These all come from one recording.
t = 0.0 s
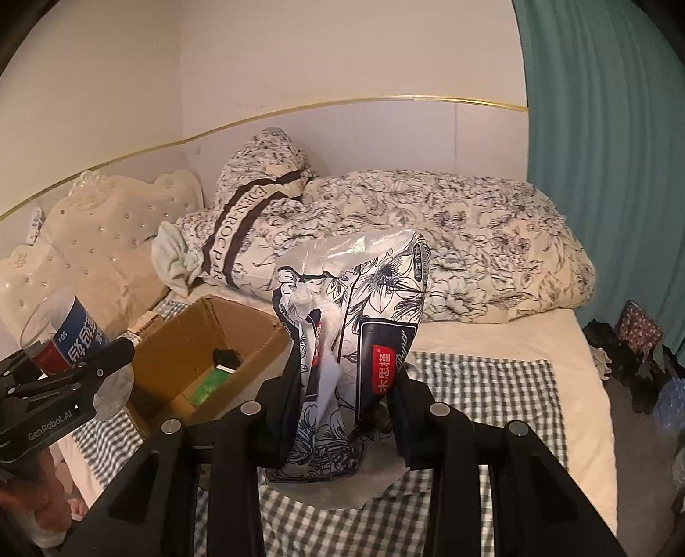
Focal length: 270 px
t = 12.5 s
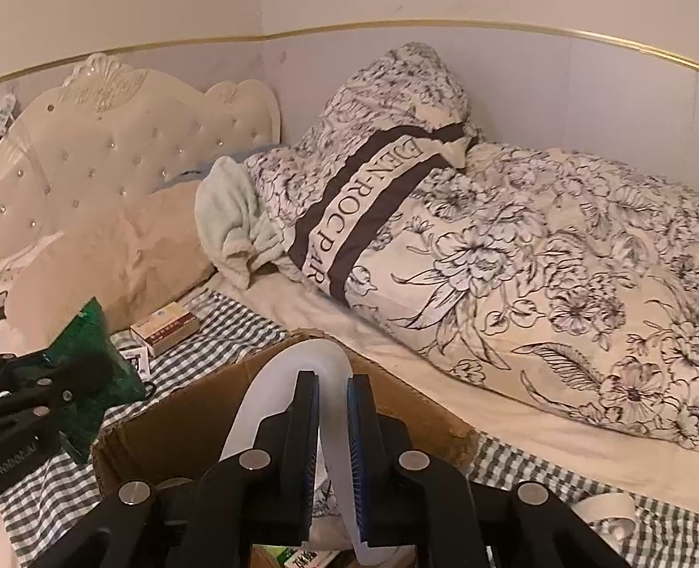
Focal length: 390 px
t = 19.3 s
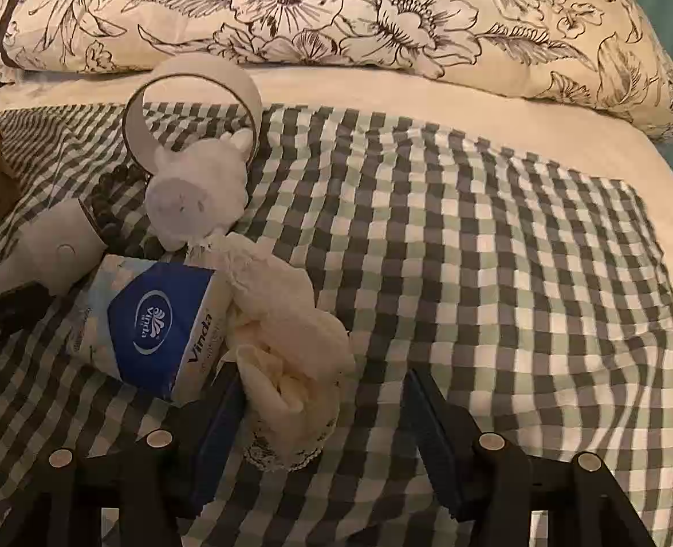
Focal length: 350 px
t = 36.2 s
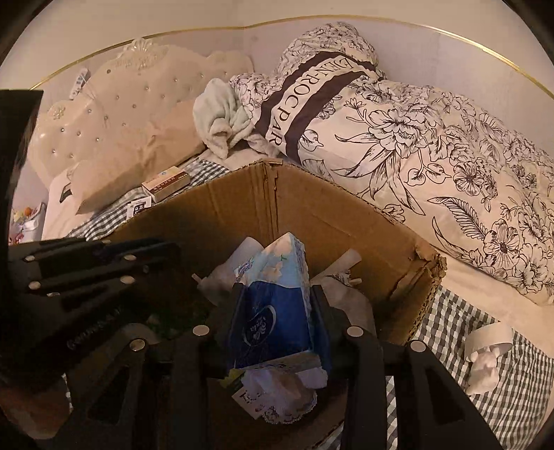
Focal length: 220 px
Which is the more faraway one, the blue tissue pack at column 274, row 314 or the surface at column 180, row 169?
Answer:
surface at column 180, row 169
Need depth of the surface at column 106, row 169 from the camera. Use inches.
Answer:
15.7
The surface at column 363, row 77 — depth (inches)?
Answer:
15.1
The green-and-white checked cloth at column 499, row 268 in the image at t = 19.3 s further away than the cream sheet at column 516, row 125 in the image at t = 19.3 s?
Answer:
nope
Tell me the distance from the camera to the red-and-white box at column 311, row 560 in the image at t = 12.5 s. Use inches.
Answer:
10.0
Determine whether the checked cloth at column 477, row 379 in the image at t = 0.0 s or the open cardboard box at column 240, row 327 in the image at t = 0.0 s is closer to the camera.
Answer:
checked cloth
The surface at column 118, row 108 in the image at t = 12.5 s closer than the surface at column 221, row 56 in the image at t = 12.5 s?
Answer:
yep
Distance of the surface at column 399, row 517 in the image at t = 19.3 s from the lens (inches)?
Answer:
3.9
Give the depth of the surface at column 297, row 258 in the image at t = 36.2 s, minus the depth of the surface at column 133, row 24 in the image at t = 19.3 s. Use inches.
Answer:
-5.7
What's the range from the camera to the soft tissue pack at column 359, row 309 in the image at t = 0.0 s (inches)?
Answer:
3.8
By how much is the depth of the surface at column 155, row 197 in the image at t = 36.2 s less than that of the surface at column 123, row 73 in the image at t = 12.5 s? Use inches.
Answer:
26.3
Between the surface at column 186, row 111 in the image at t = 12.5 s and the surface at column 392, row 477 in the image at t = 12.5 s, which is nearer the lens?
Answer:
surface at column 392, row 477 in the image at t = 12.5 s
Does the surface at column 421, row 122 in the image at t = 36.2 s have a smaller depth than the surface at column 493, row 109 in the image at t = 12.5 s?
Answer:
yep
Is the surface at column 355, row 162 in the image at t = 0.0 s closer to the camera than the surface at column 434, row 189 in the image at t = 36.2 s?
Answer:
nope
